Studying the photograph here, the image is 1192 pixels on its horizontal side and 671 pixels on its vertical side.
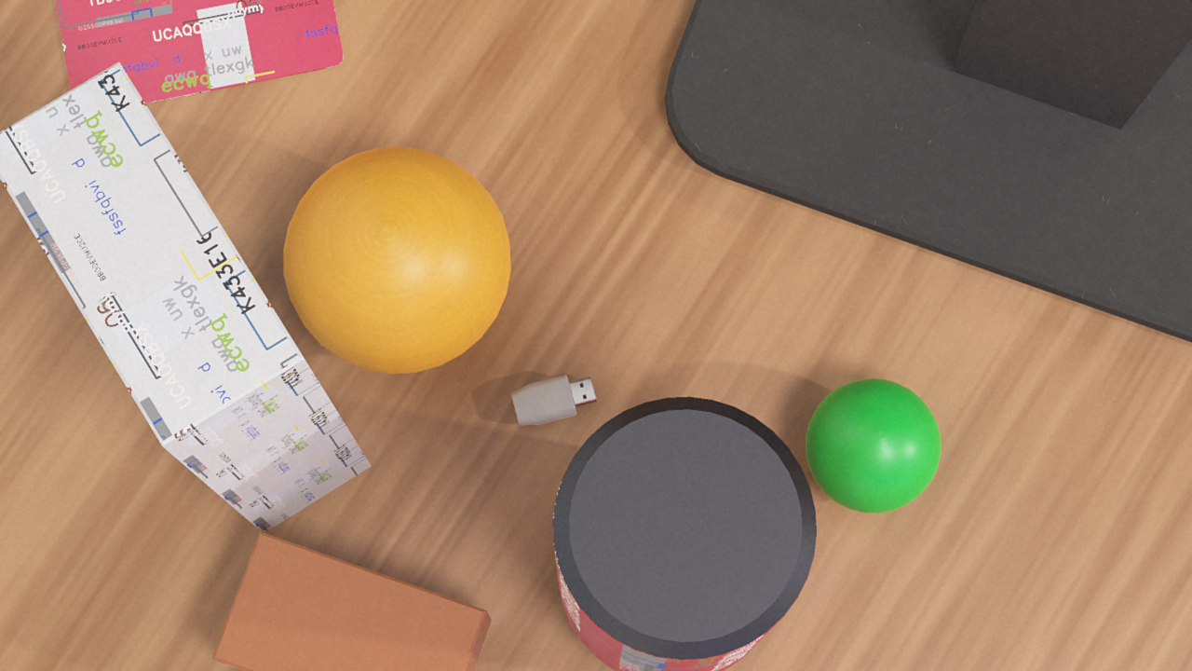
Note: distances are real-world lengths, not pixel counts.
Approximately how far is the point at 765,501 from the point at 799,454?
128 millimetres

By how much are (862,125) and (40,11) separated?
0.858 ft

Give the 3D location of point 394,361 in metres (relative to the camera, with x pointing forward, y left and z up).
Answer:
(0.654, 0.058, -0.007)

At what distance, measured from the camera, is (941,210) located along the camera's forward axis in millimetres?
698

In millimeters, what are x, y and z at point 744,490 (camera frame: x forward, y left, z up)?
(567, -37, -39)

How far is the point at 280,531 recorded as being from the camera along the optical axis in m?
0.687

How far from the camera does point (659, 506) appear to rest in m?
0.566

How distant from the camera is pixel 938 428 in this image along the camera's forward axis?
2.199 feet

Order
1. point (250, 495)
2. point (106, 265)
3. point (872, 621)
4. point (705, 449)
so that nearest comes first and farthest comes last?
point (106, 265) → point (705, 449) → point (250, 495) → point (872, 621)

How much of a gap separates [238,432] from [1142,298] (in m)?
0.290

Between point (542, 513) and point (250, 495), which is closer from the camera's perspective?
point (250, 495)

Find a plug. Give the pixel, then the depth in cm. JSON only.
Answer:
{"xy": [551, 400], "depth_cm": 68.7}

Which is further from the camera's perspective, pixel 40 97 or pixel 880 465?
pixel 40 97

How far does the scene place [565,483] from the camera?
57.0 cm

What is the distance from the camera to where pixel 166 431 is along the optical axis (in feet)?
1.716

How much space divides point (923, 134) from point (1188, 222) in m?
0.085

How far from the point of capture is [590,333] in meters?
0.700

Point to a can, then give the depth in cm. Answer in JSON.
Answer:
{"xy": [681, 536], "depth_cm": 56.4}

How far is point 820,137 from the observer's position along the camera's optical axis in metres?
0.702
